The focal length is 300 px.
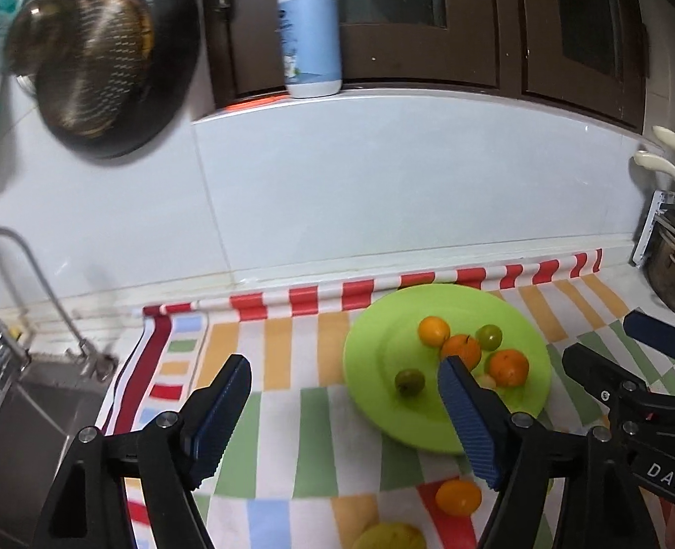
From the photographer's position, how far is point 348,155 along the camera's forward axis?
29.3 centimetres

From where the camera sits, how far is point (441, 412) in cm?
24.2

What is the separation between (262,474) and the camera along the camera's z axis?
21.1 centimetres

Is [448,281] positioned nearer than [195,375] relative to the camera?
No

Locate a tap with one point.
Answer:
[7, 350]

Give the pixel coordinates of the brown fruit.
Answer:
(486, 380)

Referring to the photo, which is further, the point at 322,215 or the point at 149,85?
the point at 322,215

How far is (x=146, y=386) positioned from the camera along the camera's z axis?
284 mm

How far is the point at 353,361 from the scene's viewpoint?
11.24 inches

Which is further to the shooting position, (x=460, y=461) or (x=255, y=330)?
(x=255, y=330)

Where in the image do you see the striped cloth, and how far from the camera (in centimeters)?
(274, 339), 34.4 centimeters

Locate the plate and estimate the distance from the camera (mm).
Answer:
(372,339), 312 mm

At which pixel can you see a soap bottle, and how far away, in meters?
(307, 37), 0.224 meters

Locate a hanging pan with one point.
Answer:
(100, 68)

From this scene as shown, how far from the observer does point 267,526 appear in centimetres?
17.1

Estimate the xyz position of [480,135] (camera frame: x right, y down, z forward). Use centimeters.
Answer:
(15.8, -15.5, 28.4)

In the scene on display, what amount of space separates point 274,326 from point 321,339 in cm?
6.5

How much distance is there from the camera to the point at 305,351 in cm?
32.6

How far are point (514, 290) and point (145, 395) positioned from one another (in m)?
0.489

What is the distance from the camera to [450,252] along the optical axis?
14.52 inches

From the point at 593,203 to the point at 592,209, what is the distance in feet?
0.036

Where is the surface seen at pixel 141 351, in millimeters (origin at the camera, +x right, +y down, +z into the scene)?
(-261, 101, 334)

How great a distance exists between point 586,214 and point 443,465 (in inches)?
16.45
